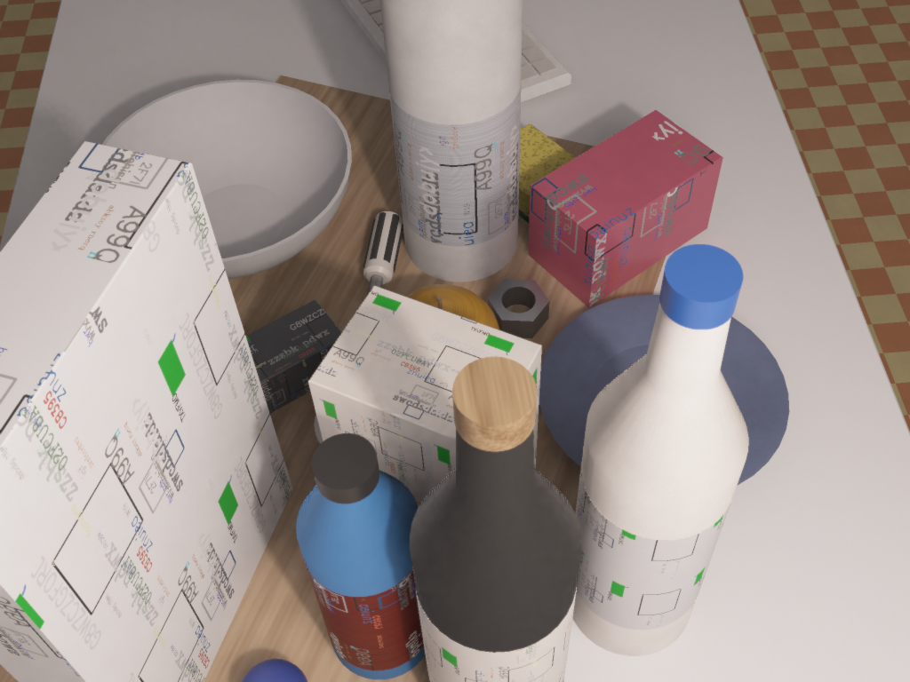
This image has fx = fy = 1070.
The distance between the lens and the bottle at (362, 559) is 51 cm.
The range from the camera to the screwdriver at (383, 249) is 80 cm.
The z-distance from the camera to the box at (622, 206) is 74 cm.
In the real scene, the box at (622, 206) and pixel (859, 287) are separated by 101 cm, point to point.
The distance separating the screwdriver at (383, 249) and pixel (497, 230) is roughly 9 cm.
